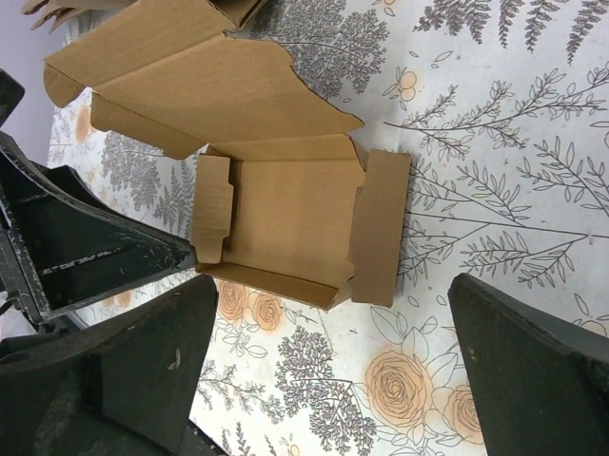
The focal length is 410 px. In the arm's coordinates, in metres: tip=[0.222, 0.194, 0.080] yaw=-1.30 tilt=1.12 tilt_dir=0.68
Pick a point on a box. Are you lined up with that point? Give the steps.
Box: pixel (299, 197)
Going straight down, the gripper lands at: (430, 279)
Error right in the image ≈ -0.089 m
Error up in the image ≈ 0.053 m
Image right, in the arm's axes = (cos(yaw), sin(yaw)) = (cos(-1.30), sin(-1.30)) = (0.267, -0.964)
Image up, in the arm's axes = (-sin(yaw), cos(yaw)) = (0.964, 0.267)
Move = error right × image right + error up × image up = -0.089 × (0.267, -0.964) + 0.053 × (0.964, 0.267) = (0.027, 0.100) m
Goal = tip + move = (0.222, 0.194) + (0.027, 0.100) = (0.249, 0.294) m
Distance to move = √(0.027² + 0.100²) = 0.104 m
Lined up (within 0.02 m)? 0.104 ≥ 0.02, so no
